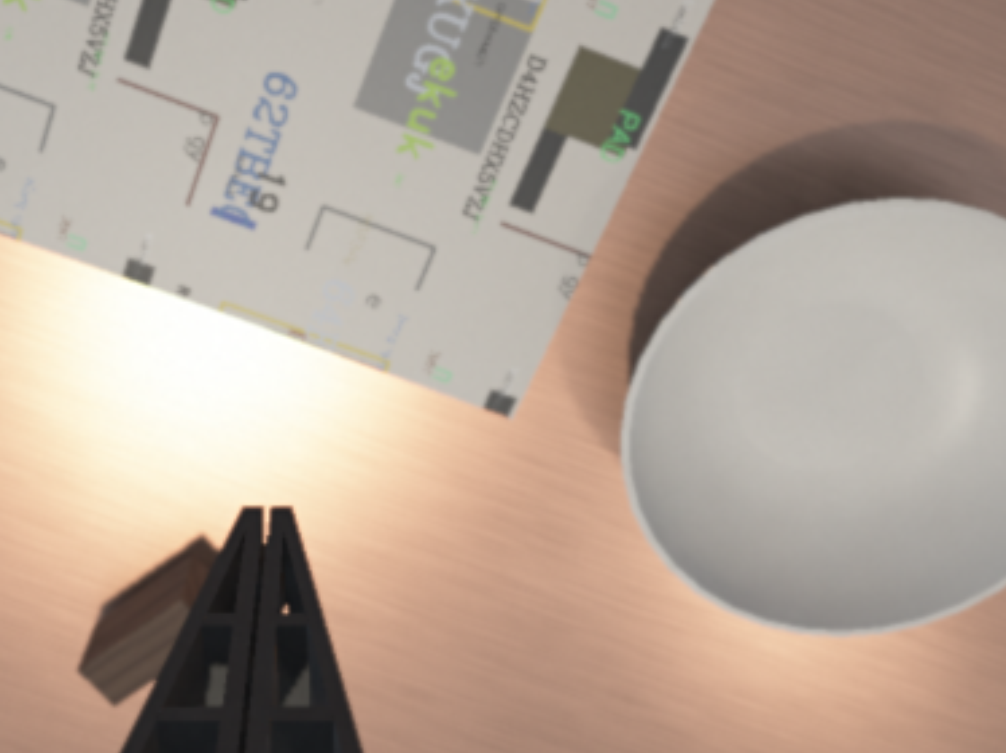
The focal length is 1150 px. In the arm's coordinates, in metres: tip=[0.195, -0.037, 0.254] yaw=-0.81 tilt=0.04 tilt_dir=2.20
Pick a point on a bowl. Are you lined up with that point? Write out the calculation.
Bowl: at (872, 418)
Spot straight below the gripper: (336, 144)
Gap right in the image ≈ 0.216 m
Gap up in the image ≈ -0.110 m
Image right, in the arm's axes = (cos(yaw), sin(yaw)) = (cos(-0.81), sin(-0.81)) = (0.689, -0.724)
Image up, in the arm's axes = (-sin(yaw), cos(yaw)) = (0.724, 0.689)
Move = gap right × image right + gap up × image up = 0.216 × (0.689, -0.724) + (-0.110) × (0.724, 0.689) = (0.069, -0.232) m
Goal = tip + move = (0.195, -0.037) + (0.069, -0.232) = (0.264, -0.269) m
Length of the move = √(0.069² + (-0.232)²) = 0.242 m
Lined up (within 0.02 m)? 0.242 ≥ 0.02, so no
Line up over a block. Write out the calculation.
Block: at (141, 633)
Spot straight below the gripper: (336, 144)
Gap right in the image ≈ -0.079 m
Gap up in the image ≈ -0.199 m
Image right, in the arm's axes = (cos(yaw), sin(yaw)) = (cos(-0.81), sin(-0.81)) = (0.689, -0.724)
Image up, in the arm's axes = (-sin(yaw), cos(yaw)) = (0.724, 0.689)
Move = gap right × image right + gap up × image up = -0.079 × (0.689, -0.724) + (-0.199) × (0.724, 0.689) = (-0.199, -0.080) m
Goal = tip + move = (0.195, -0.037) + (-0.199, -0.080) = (-0.004, -0.117) m
Length of the move = √((-0.199)² + (-0.080)²) = 0.214 m
Lined up before the move (within 0.02 m)? 0.214 ≥ 0.02, so no
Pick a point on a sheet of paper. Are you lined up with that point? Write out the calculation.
Sheet of paper: at (254, 17)
Spot straight below the gripper: (336, 144)
Gap right in the image ≈ -0.030 m
Gap up in the image ≈ 0.047 m
Image right, in the arm's axes = (cos(yaw), sin(yaw)) = (cos(-0.81), sin(-0.81)) = (0.689, -0.724)
Image up, in the arm's axes = (-sin(yaw), cos(yaw)) = (0.724, 0.689)
Move = gap right × image right + gap up × image up = -0.030 × (0.689, -0.724) + 0.047 × (0.724, 0.689) = (0.013, 0.054) m
Goal = tip + move = (0.195, -0.037) + (0.013, 0.054) = (0.208, 0.017) m
Length of the move = √(0.013² + 0.054²) = 0.056 m
Lined up (within 0.02 m)? 0.056 ≥ 0.02, so no
